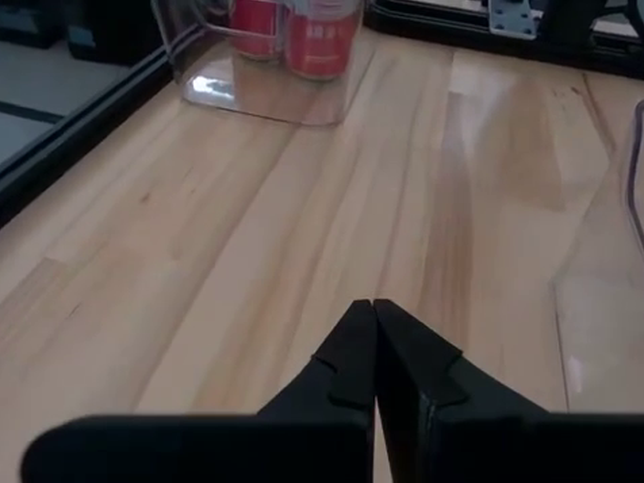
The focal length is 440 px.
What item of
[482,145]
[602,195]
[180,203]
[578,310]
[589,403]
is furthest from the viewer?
[482,145]

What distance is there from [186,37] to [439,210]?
25.3 cm

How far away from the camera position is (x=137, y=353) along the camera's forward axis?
212 mm

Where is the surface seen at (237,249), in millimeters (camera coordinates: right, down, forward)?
(-51, 5, 264)

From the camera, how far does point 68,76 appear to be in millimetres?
2153

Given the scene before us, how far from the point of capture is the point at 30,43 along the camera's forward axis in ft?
7.800

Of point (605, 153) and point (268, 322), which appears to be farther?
point (605, 153)

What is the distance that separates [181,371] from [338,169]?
183 millimetres

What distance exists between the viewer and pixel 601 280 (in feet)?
0.868

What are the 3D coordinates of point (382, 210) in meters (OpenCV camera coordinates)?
(0.041, -0.021, 0.298)

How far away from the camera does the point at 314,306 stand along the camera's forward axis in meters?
0.239

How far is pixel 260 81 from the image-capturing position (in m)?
0.401

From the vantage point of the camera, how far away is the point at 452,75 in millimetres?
448

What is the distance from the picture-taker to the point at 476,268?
0.871 feet

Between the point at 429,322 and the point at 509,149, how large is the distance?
19.9 centimetres

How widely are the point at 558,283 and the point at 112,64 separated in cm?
254.0

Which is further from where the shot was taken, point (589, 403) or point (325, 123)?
point (325, 123)

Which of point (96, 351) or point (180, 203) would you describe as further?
point (180, 203)

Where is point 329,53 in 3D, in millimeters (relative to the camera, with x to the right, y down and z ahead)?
(7, -163, 380)

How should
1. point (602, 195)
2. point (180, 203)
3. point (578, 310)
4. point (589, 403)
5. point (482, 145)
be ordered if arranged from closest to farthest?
point (589, 403) < point (578, 310) < point (180, 203) < point (602, 195) < point (482, 145)

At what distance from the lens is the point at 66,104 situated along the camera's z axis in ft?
6.474

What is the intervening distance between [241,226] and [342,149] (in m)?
0.113

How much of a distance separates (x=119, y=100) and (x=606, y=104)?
1.473 feet
